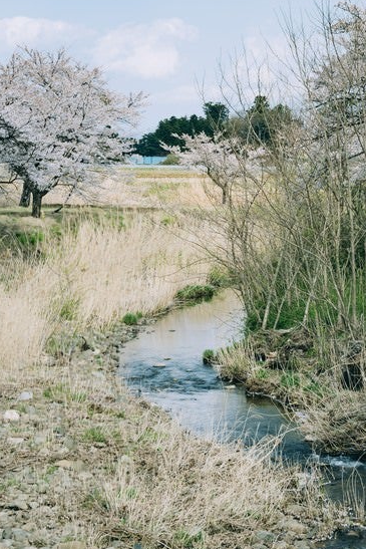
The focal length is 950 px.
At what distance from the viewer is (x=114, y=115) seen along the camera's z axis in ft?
105

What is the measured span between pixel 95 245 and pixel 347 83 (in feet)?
34.8

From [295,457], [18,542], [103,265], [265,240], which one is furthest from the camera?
[103,265]

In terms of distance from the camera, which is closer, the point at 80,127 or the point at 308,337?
the point at 308,337

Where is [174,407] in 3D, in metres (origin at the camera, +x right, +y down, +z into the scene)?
(-0.11, 1.76, 12.86)

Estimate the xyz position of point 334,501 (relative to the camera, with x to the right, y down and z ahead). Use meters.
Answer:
(1.43, 2.14, 9.30)

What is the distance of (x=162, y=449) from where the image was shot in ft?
32.7

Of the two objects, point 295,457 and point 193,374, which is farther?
point 193,374

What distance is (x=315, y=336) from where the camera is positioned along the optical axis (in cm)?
1445

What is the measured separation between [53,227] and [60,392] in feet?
42.6

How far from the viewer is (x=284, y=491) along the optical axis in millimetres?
9315

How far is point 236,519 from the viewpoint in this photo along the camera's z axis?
28.0ft

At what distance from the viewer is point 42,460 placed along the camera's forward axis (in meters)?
9.95

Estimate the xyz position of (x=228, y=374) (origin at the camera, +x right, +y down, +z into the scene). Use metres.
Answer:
(0.68, 1.50, 14.60)

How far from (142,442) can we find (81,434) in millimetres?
777

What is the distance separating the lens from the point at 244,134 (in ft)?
56.8

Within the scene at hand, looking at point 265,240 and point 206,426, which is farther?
point 265,240

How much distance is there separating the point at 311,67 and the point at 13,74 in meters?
17.6

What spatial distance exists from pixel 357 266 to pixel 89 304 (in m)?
5.41

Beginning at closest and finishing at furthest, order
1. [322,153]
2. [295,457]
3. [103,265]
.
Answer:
[295,457], [322,153], [103,265]

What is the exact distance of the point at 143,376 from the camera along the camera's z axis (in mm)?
14682

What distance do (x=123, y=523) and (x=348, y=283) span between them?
8220 mm

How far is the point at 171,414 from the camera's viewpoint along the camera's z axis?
40.6 feet
